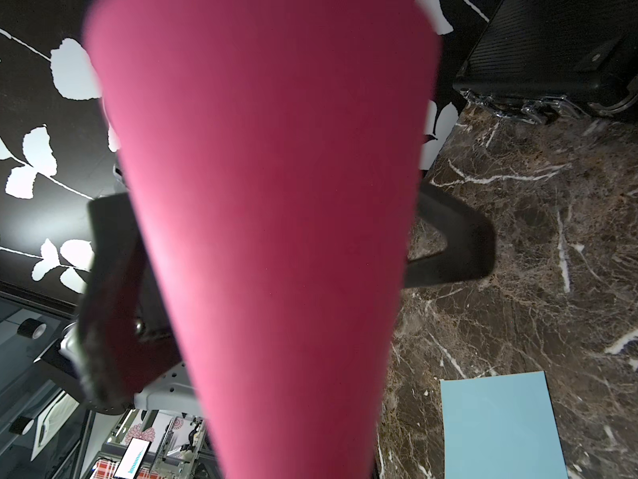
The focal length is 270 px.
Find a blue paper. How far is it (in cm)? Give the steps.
Location: (501, 433)
Edges: (444, 430), (556, 425)
Span in pixels = √((556 - 444)² + (430 - 425)²) = 112 px
True span ≈ 11.2 cm
Distance = focal length · true span / span in pixels = 270 · 11.2 / 112 = 27.0 cm
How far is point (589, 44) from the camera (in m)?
0.245
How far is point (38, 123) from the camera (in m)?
0.537
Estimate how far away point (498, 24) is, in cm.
39.8
